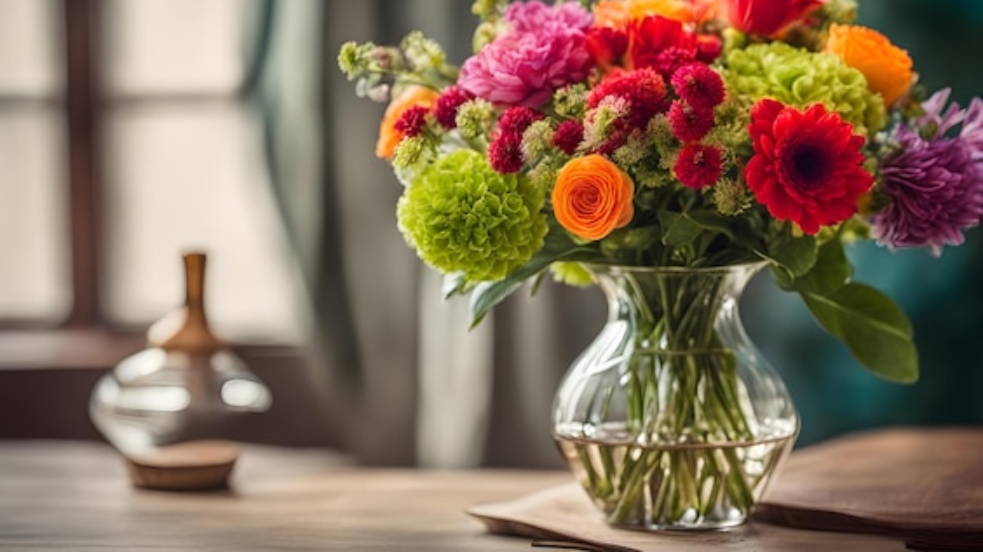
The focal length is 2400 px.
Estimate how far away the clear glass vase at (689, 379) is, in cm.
168.3
